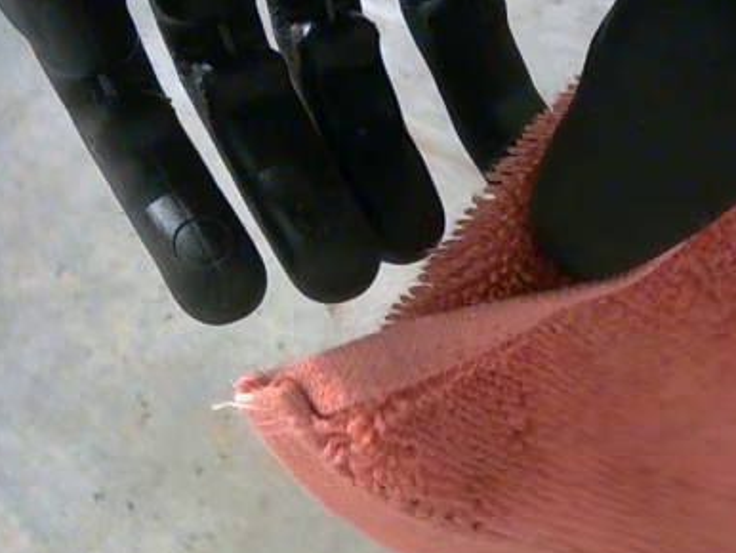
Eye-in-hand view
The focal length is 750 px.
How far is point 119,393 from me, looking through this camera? 0.689 m.
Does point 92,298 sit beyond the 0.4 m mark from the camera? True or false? True.
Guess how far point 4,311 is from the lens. 0.786 m.
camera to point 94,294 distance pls 0.747 m.
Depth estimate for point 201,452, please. 0.633 m.
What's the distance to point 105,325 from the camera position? 0.727 m.
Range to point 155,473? 0.642 m.
